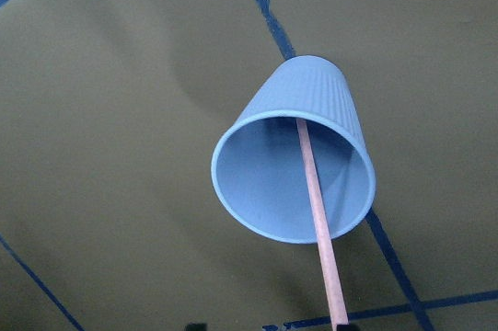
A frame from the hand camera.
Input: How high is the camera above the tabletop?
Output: 28.0 centimeters
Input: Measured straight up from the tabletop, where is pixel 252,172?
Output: 7.6 centimeters
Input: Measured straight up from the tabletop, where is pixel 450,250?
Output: 0.0 centimeters
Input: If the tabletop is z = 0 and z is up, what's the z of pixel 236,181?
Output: 9.1 centimeters
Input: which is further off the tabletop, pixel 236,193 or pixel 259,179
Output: pixel 236,193
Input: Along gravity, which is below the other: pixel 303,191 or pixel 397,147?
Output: pixel 397,147
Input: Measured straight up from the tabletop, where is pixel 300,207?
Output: 8.5 centimeters
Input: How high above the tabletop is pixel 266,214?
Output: 9.6 centimeters
